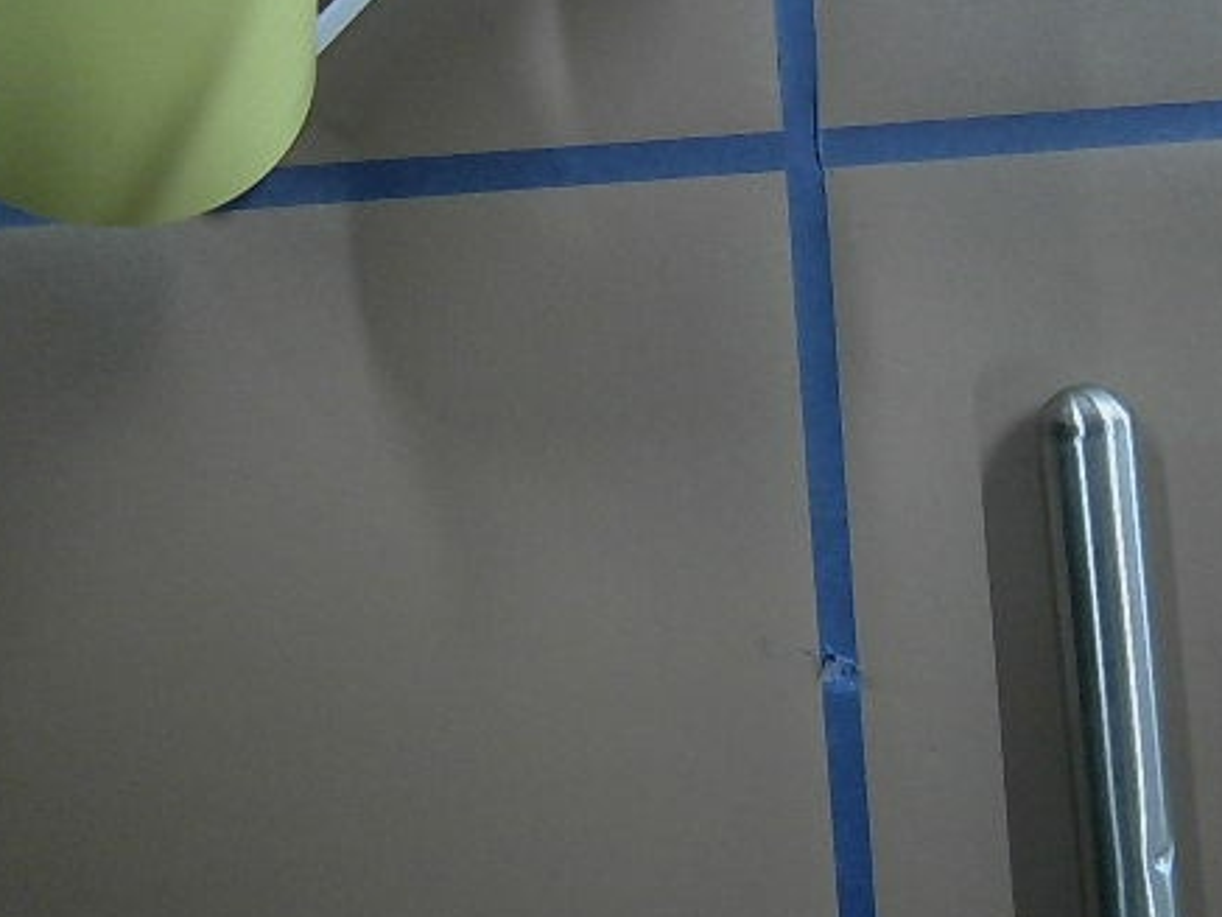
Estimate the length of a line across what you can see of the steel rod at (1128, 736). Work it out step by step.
Real size ≈ 2.0 cm
Edge pixels: (1080, 741), (1161, 734)
Size in the image = √((1161 − 1080)² + (741 − 734)²) = 81 px
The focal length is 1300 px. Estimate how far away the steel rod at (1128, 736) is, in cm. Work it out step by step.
Distance from the camera = focal length × real size / size in the image = 1300 × 2.0 / 81 = 32.1 cm
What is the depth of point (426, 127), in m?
0.320
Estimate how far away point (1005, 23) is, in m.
0.325
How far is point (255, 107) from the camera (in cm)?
22.0
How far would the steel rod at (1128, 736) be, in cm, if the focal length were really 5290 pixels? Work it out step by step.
Distance from the camera = focal length × real size / size in the image = 5290 × 2.0 / 81 = 130.6 cm
